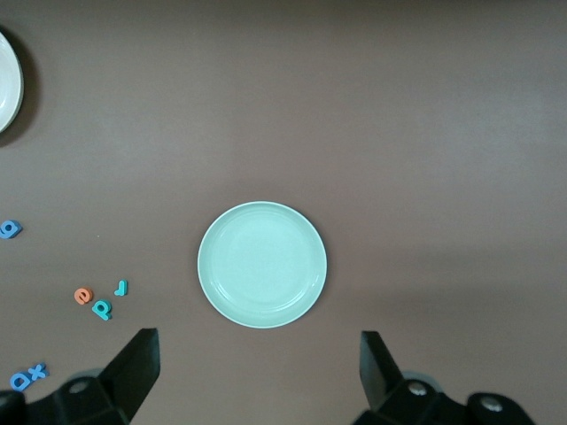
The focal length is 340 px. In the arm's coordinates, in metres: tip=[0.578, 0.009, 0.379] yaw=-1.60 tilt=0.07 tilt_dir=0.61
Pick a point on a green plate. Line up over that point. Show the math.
Green plate: pixel (262, 258)
Spot straight below the gripper: (286, 236)
Error right in the picture ~ -0.038 m
Error up in the picture ~ -0.036 m
Picture right, in the arm's axes = (cos(yaw), sin(yaw)) = (cos(-1.60), sin(-1.60)) = (-0.029, -1.000)
Picture up, in the arm's axes = (-sin(yaw), cos(yaw)) = (1.000, -0.029)
Move = error right * picture right + error up * picture up = -0.038 * (-0.029, -1.000) + (-0.036) * (1.000, -0.029) = (-0.035, 0.039) m
Goal = tip + move = (0.578, 0.009) + (-0.035, 0.039) = (0.543, 0.048) m
Distance to move = sqrt((-0.035)**2 + 0.039**2) = 0.052 m
Lined up before moving (within 0.02 m)? 0.052 >= 0.02, so no
